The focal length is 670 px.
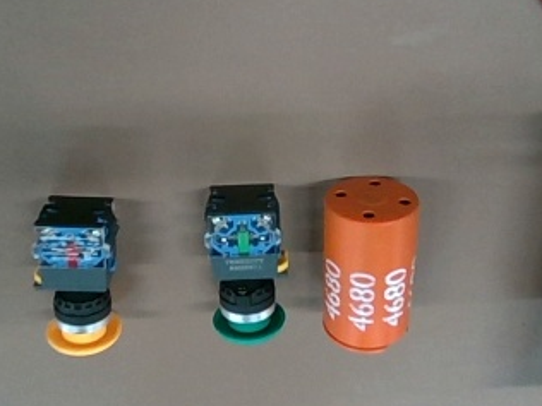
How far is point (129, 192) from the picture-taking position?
13.27 inches

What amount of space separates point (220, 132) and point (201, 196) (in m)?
0.038

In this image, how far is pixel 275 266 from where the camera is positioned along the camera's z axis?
32.6 cm

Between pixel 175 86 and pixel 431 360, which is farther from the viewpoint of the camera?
pixel 431 360

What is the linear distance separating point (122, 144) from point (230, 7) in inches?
3.38

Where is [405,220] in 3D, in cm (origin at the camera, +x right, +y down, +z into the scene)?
(6.1, 0.8, 30.3)

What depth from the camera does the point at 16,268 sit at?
0.360 metres

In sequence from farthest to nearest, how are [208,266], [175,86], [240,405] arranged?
[240,405] > [208,266] > [175,86]

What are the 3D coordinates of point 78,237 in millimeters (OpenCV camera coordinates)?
(-92, 16, 318)

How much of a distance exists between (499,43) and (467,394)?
23.0 cm

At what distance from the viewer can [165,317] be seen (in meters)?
0.381

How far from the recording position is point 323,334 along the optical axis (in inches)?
15.43

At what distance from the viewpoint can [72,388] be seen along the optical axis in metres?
0.408

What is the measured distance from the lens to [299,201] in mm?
344

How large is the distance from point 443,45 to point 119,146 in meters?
0.160

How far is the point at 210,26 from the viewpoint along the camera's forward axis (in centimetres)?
29.2

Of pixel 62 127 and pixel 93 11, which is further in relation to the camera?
pixel 62 127

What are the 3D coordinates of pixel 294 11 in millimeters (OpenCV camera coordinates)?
(10, -84, 289)

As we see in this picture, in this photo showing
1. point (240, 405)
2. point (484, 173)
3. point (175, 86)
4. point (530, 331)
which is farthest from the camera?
point (240, 405)

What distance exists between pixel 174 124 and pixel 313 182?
0.248 ft

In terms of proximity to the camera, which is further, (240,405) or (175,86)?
(240,405)

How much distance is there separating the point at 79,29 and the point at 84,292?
12.9 cm

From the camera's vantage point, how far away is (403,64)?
304 mm
